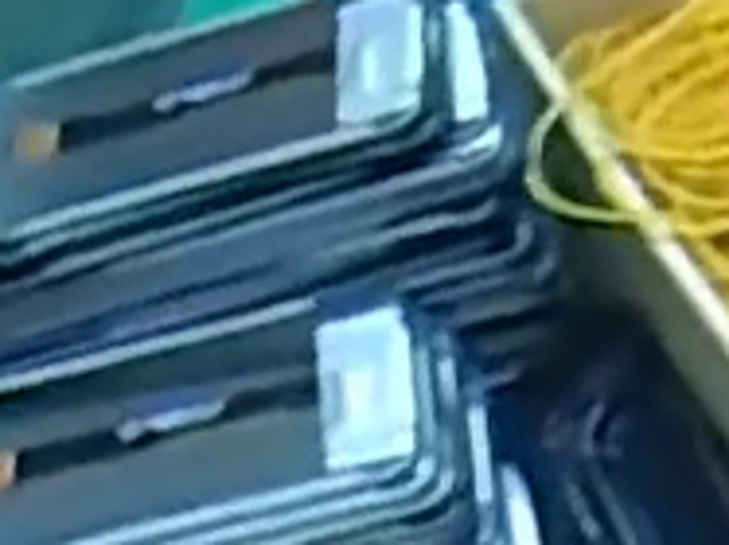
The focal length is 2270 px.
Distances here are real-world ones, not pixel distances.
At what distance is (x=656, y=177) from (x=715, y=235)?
2.8 centimetres

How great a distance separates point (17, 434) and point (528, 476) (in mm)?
136

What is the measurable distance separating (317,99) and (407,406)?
0.095 meters

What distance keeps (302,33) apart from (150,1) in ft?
1.180

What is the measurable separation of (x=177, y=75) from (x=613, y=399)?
15.0cm

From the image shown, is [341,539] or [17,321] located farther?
[17,321]

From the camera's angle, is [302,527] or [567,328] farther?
[567,328]

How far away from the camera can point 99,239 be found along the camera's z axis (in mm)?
616

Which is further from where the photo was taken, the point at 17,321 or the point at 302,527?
the point at 17,321

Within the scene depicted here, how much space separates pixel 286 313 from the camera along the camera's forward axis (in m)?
0.609

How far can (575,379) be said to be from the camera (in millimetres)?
624

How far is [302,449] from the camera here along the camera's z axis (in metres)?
0.580

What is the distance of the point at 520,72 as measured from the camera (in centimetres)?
64.4

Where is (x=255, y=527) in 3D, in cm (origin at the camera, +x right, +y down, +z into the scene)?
(-2.7, 6.3, 56.1)

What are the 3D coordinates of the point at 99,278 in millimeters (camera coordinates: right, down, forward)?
(-70, 2, 615)

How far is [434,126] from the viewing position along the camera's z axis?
601 millimetres

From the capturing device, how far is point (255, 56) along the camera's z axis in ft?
2.075

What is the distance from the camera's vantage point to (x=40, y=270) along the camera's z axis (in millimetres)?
619

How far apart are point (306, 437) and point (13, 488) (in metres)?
0.076

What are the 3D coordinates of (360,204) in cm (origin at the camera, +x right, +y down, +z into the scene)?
(-0.1, -1.8, 60.5)

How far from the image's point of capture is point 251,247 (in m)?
0.607
